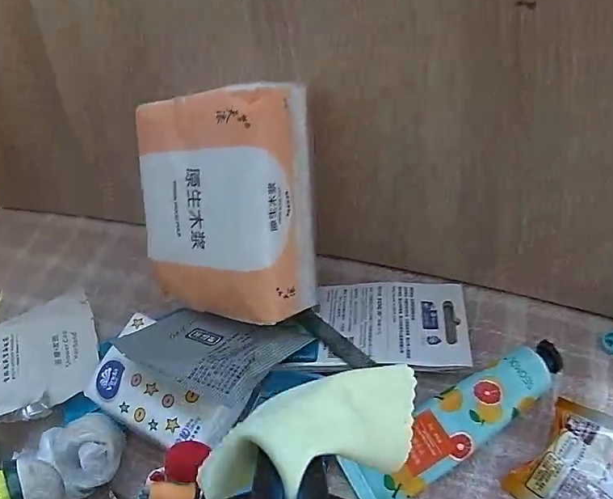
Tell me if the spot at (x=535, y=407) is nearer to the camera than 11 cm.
no
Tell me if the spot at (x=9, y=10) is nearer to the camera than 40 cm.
yes
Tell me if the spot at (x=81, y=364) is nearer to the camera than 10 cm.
no
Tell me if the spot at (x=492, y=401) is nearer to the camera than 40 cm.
yes
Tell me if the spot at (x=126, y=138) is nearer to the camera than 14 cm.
no
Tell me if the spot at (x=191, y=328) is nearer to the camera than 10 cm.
no
